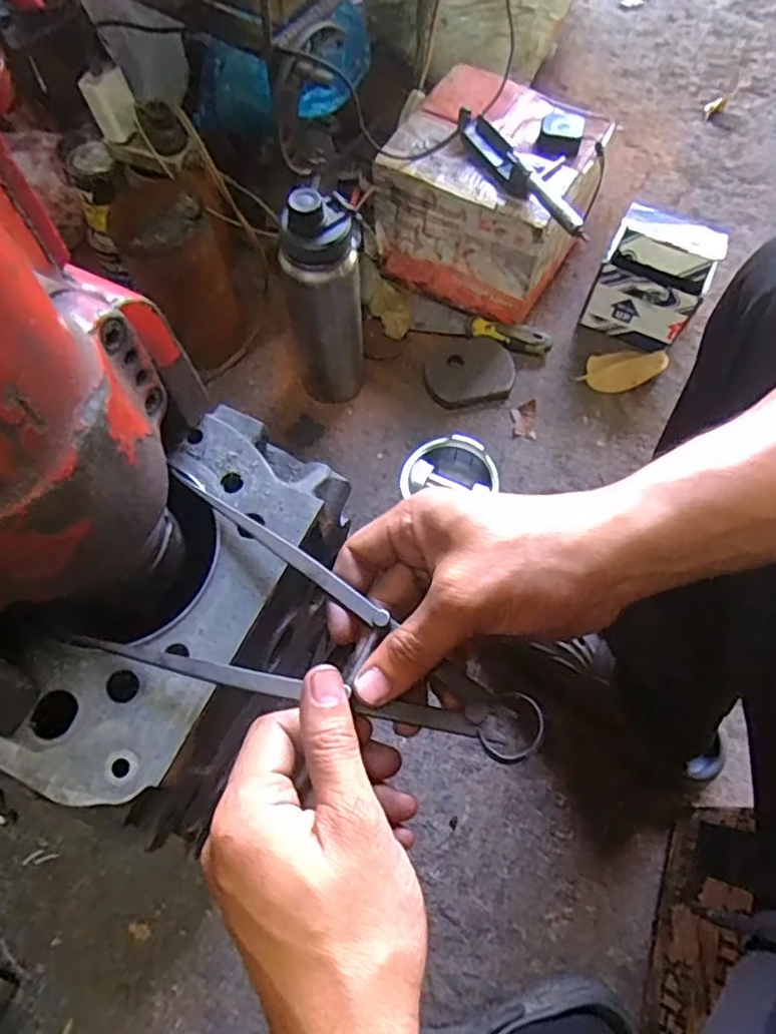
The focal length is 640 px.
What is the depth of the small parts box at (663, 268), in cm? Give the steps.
Opposite edges: (686, 218), (631, 344)
Actual size ≈ 17.2 cm
Apparent size = √((686 − 631)² + (344 − 218)²) = 137 px
Depth = focal length × actual size ÷ apparent size = 640 × 17.2 ÷ 137 = 80.4 cm
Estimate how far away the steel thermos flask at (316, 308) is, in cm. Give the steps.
Opposite edges: (316, 189), (324, 402)
Actual size ≈ 23.2 cm
Apparent size = √((324 − 316)² + (402 − 189)²) = 213 px
Depth = focal length × actual size ÷ apparent size = 640 × 23.2 ÷ 213 = 69.7 cm
